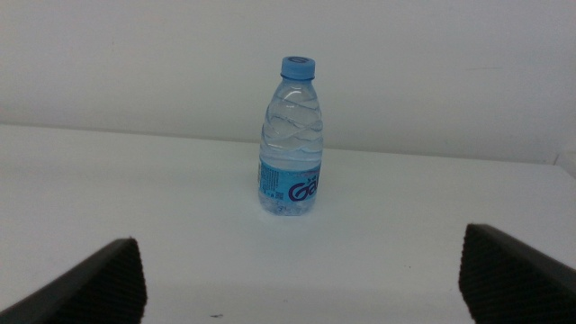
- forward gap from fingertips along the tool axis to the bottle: 27 centimetres
